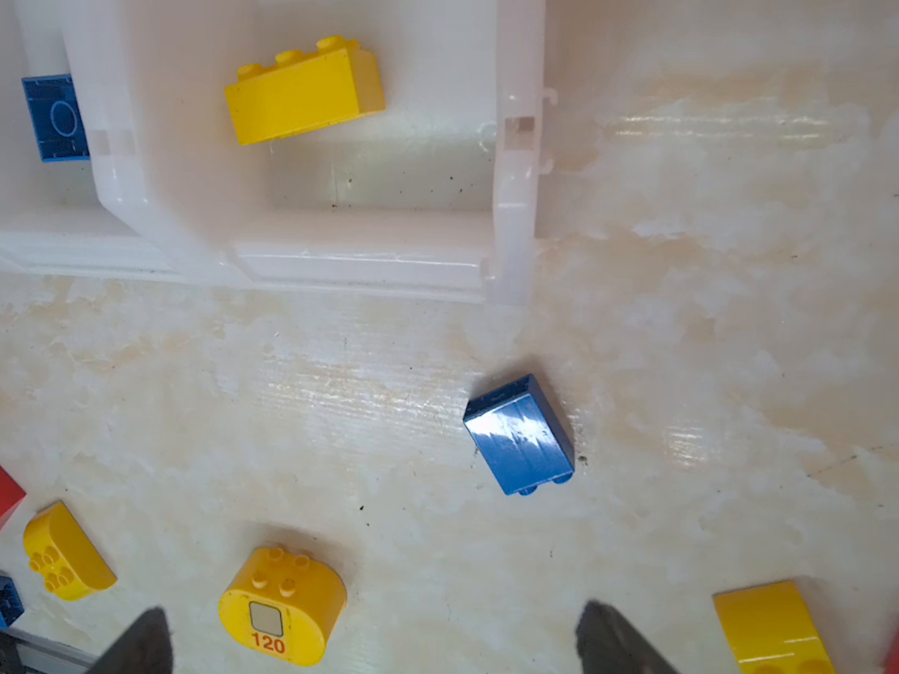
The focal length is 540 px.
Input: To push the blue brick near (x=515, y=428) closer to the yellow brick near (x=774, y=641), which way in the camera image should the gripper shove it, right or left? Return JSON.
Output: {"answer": "right"}
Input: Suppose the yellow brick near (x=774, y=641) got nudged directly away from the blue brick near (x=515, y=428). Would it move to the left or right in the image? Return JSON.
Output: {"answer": "right"}
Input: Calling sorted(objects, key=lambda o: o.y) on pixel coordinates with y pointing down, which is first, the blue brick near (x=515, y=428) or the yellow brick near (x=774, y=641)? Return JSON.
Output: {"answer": "the blue brick"}
